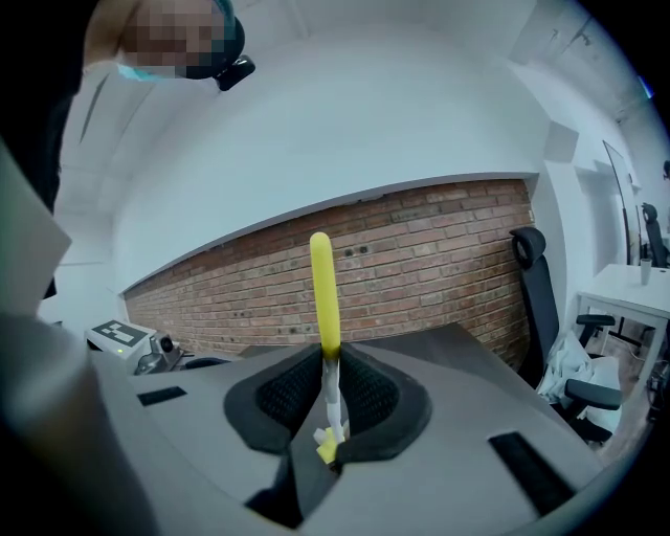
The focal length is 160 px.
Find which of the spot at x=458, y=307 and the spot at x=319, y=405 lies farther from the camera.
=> the spot at x=458, y=307
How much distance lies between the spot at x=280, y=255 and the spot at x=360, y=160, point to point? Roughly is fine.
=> approx. 60 centimetres
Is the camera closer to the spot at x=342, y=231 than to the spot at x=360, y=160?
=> no
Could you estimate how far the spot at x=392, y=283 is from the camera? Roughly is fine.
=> approx. 72 centimetres
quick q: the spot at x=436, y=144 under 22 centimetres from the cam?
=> no
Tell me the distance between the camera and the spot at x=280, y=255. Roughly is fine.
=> approx. 82 centimetres
